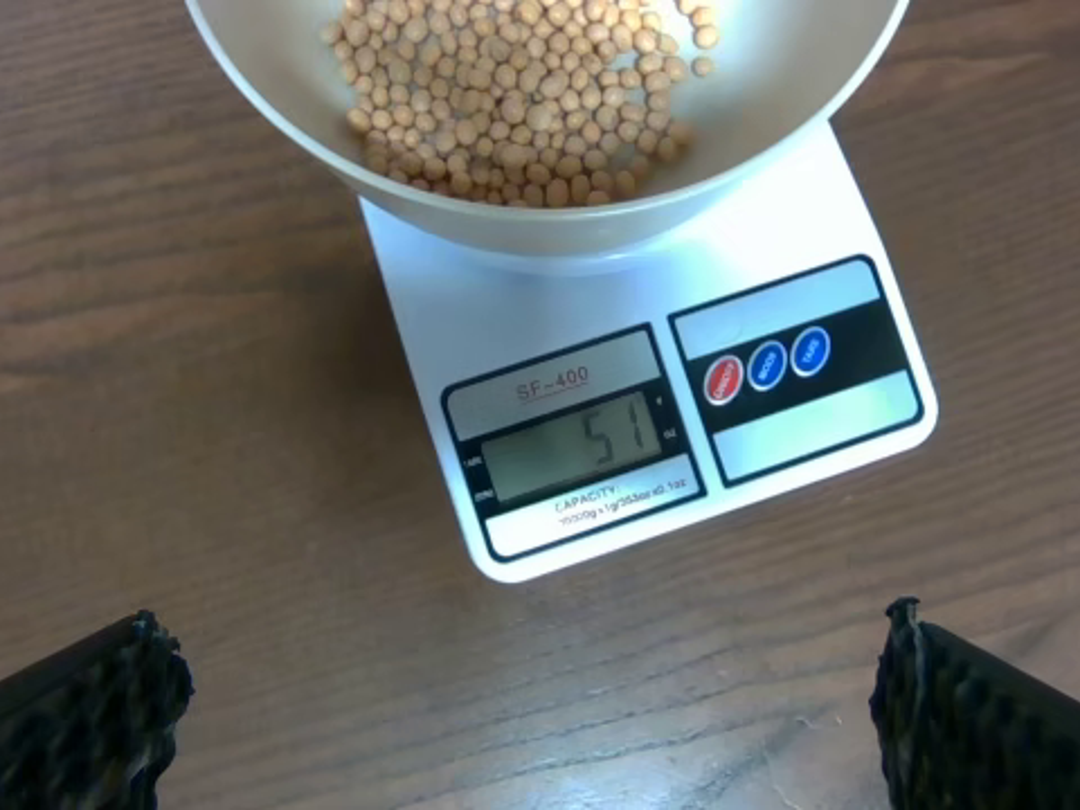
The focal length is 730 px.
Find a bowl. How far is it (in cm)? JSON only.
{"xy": [799, 52], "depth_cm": 19.6}
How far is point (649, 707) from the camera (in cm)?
22.3
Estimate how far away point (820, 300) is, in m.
0.225
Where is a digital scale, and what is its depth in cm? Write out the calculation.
Position in the image: (658, 381)
Endpoints: (422, 399), (883, 245)
Size in pixels = sqrt((883 - 422)^2 + (399 - 245)^2) = 486 px
Actual size: about 15.1 cm
Depth = focal length * actual size / size in pixels = 730 * 15.1 / 486 = 22.7 cm
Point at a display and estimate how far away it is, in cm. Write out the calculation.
Position in the image: (595, 439)
Endpoints: (491, 474), (651, 421)
Size in pixels = sqrt((651 - 491)^2 + (474 - 421)^2) = 169 px
Actual size: about 5.1 cm
Depth = focal length * actual size / size in pixels = 730 * 5.1 / 169 = 22.0 cm
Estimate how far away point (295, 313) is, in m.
0.245
